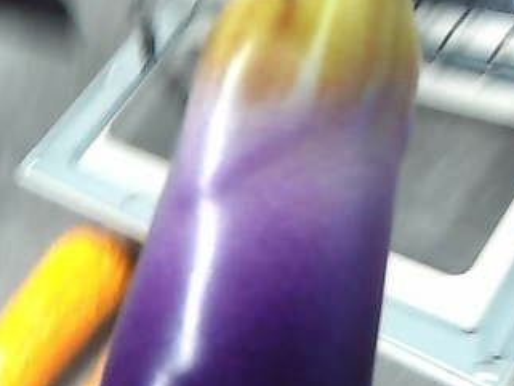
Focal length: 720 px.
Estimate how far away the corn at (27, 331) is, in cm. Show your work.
True size ≈ 4.8 cm
Endpoints: (0, 311), (72, 365)
Size in the image = √((72 − 0)² + (365 − 311)²) = 90 px
Depth = focal length × true size ÷ size in the image = 720 × 4.8 ÷ 90 = 38.4 cm
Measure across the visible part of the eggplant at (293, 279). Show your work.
True size ≈ 3.5 cm
Endpoints: (139, 260), (382, 291)
Size in the image = √((382 − 139)² + (291 − 260)²) = 245 px
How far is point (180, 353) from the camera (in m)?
0.09
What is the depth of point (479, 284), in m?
0.34
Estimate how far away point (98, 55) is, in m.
0.52
